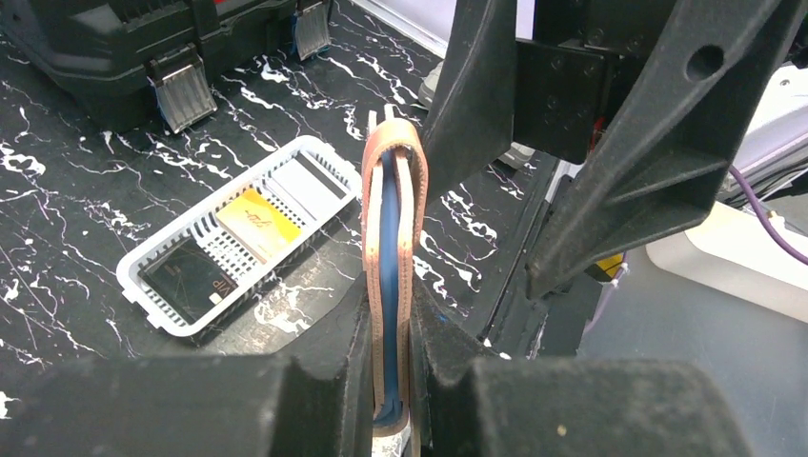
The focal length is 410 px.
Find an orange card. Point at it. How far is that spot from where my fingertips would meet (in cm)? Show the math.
Where the fingertips would meet: pixel (389, 281), depth ≈ 14.9 cm
Orange card: pixel (254, 217), depth ≈ 47.5 cm
Ahead = object depth - fingertip depth = 47.5 - 14.9 = 32.6 cm
Right of the fingertips ≈ -16.1 cm
Down from the fingertips ≈ -3.5 cm
Straight-line distance = sqrt(ahead^2 + right^2 + down^2) = sqrt(32.6^2 + (-16.1)^2 + (-3.5)^2) = 36.5 cm
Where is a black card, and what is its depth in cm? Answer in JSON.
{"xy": [186, 276], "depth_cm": 42.9}
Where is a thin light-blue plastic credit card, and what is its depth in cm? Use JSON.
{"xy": [388, 238], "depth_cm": 10.7}
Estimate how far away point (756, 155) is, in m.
0.653
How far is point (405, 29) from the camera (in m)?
0.732
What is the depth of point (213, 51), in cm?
48.9
